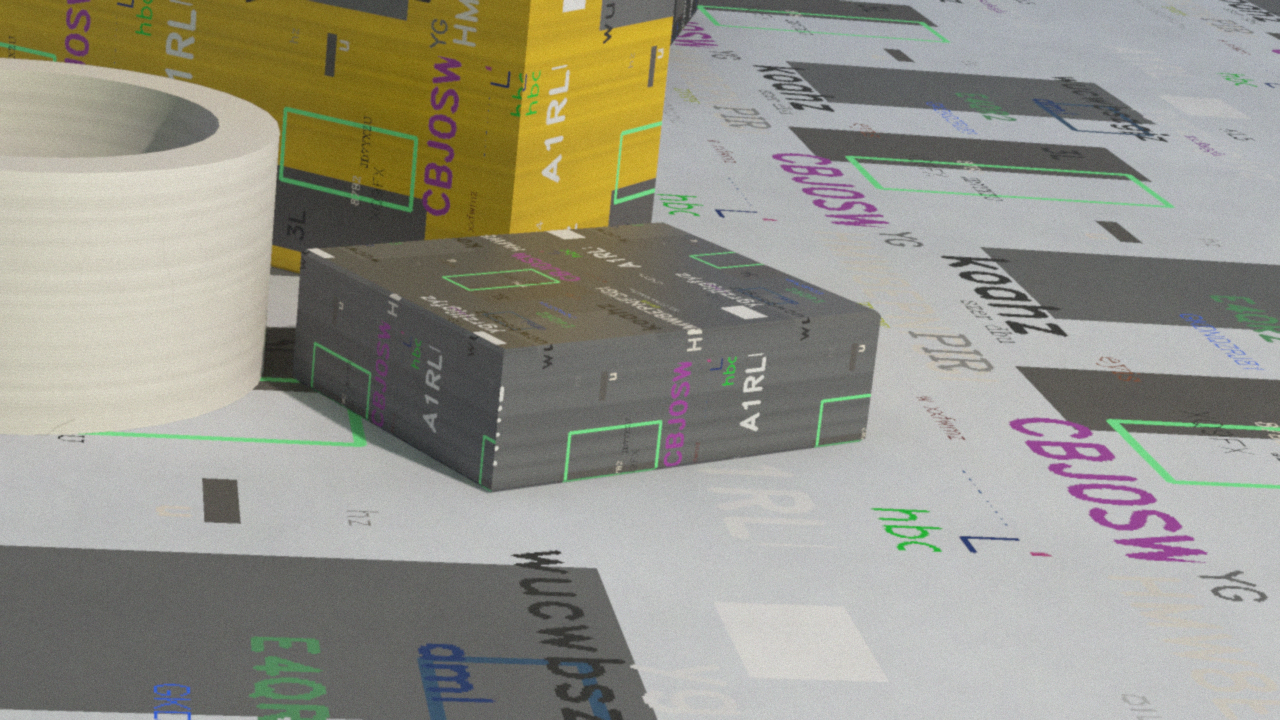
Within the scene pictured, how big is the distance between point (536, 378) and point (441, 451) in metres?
0.026

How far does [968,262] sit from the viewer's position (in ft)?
2.354

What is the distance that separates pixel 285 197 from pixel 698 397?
0.142m

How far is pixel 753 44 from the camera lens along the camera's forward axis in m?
0.983

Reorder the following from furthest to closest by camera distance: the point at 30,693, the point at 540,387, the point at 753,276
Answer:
1. the point at 753,276
2. the point at 540,387
3. the point at 30,693

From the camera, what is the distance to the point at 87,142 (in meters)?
0.593

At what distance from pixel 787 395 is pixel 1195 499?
8.0 cm

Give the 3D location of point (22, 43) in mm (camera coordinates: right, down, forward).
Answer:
(-141, -72, 670)

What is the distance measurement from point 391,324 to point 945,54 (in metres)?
0.498

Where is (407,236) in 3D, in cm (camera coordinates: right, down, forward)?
(-5.0, -2.6, 62.7)

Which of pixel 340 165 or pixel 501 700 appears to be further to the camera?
pixel 340 165

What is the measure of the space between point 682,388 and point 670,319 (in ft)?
0.044

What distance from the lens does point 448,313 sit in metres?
0.528

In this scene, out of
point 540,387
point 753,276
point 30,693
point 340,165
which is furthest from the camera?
point 340,165

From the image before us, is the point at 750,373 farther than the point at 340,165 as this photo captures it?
No

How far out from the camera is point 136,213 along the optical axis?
51.8 cm

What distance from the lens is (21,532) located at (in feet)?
1.557

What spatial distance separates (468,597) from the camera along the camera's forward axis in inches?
18.39

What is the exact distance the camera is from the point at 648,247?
59.0 cm

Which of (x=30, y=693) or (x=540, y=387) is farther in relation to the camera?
(x=540, y=387)

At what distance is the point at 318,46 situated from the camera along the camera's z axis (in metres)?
0.629

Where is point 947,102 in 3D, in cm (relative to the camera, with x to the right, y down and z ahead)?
(9.6, -8.1, 91.8)

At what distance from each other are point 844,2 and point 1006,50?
88 mm
